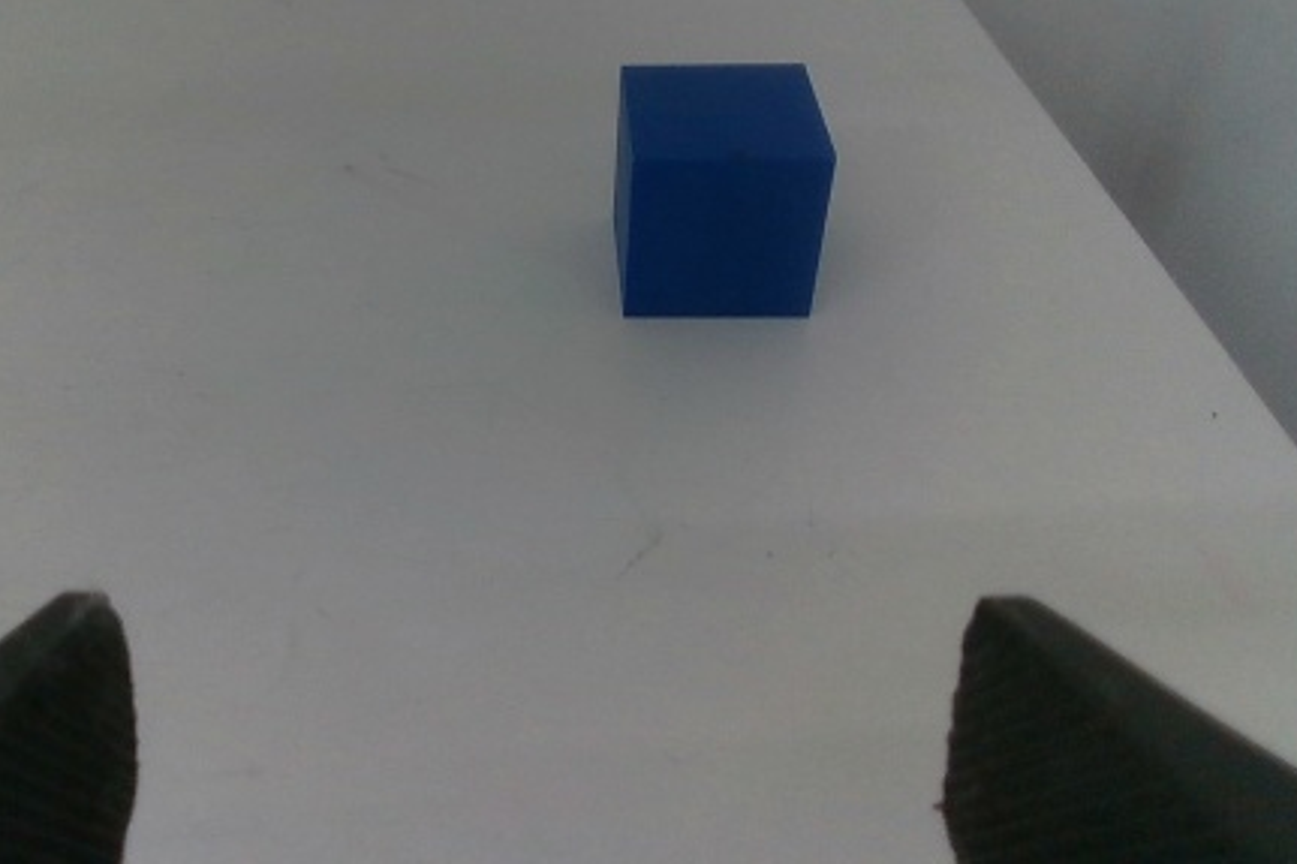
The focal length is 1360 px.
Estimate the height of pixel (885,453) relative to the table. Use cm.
Relative to the table, the height of pixel (885,453) is 0.0 cm.

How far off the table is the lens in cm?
The lens's height over the table is 23.0 cm.

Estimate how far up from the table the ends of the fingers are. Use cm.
To bring its tips level with the table, the hand must descend 13.1 cm.

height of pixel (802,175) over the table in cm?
Measured up from the table, pixel (802,175) is at 4.5 cm.

